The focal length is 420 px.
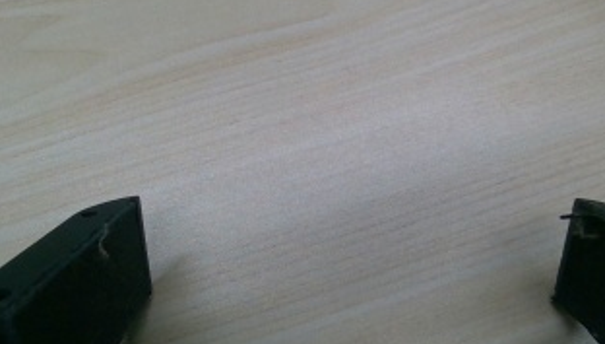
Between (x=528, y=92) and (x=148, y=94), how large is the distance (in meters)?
0.135

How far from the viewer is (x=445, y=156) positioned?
13.6 cm

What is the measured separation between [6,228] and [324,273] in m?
0.098

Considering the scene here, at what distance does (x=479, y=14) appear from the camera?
0.544ft

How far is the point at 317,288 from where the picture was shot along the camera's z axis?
0.387ft

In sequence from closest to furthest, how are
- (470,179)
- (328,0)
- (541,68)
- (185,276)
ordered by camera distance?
1. (185,276)
2. (470,179)
3. (541,68)
4. (328,0)

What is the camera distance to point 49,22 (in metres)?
0.173

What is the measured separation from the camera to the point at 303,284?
0.389ft

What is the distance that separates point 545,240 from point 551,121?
44 mm

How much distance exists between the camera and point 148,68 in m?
0.159

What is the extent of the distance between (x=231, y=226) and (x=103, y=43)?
0.308 ft

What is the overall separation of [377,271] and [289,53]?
87 millimetres

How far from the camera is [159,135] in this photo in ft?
0.475

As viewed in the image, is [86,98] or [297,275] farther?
[86,98]

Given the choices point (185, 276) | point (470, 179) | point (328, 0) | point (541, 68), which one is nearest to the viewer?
point (185, 276)

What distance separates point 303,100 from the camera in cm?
14.9

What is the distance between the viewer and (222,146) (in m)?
0.142

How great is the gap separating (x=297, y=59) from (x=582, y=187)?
0.105 meters

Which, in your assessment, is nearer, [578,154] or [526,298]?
[526,298]

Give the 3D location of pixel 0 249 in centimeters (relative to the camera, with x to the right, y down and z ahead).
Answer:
(-8.4, 2.2, 11.9)

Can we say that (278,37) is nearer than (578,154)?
No

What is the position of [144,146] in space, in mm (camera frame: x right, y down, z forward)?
(-53, -8, 143)

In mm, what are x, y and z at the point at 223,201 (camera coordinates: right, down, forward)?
(-24, 9, 132)
